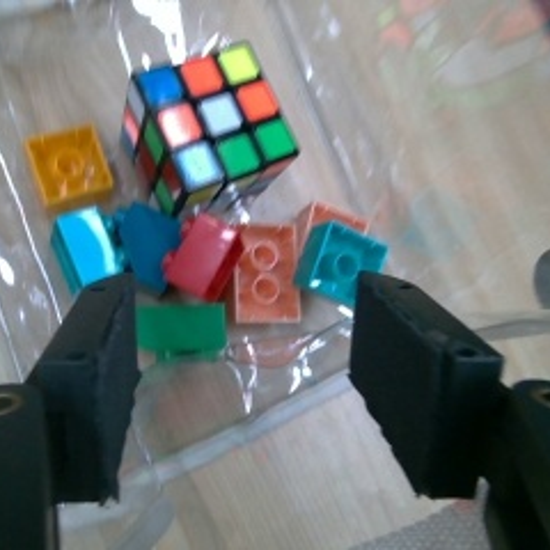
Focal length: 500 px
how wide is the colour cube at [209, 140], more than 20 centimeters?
Nope
